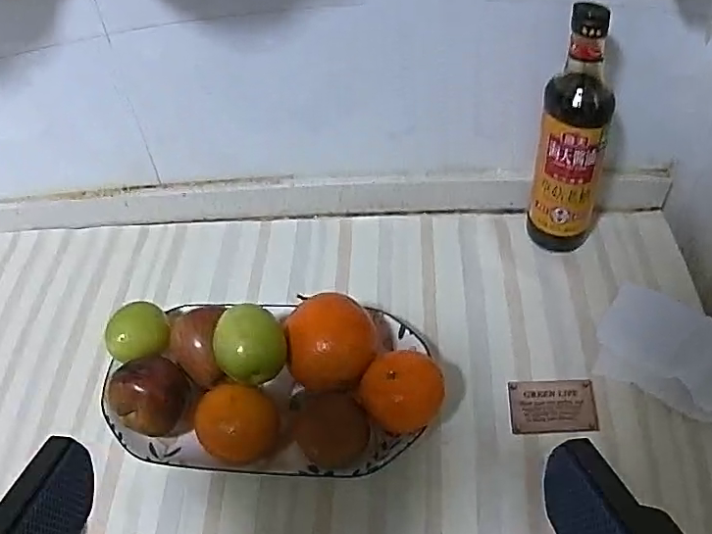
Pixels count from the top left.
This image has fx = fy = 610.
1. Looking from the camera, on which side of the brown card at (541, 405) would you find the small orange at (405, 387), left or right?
left
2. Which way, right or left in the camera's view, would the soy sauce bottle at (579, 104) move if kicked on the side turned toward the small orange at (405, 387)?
right
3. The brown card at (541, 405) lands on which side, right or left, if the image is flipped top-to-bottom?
right
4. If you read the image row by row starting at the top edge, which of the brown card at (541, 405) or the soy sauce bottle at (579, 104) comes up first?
the soy sauce bottle
